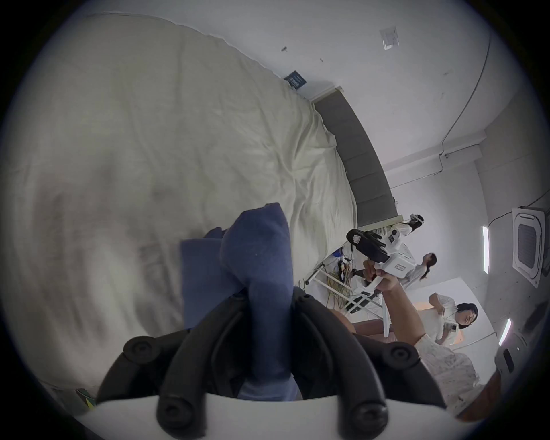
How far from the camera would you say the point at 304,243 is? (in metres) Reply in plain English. The camera sees the point at 304,243 at a depth of 0.462 m.
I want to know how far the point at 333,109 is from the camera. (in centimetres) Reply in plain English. In this image, the depth of the point at 333,109 is roughly 105.3 cm.
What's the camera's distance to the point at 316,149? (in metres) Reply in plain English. In camera coordinates, the point at 316,149 has a depth of 0.767 m.
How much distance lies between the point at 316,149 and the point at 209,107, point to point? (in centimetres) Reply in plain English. The actual distance between the point at 316,149 and the point at 209,107 is close to 60.8 cm.
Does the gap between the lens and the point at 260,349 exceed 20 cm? nope
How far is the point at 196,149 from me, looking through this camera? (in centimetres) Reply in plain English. The depth of the point at 196,149 is 25.3 cm.
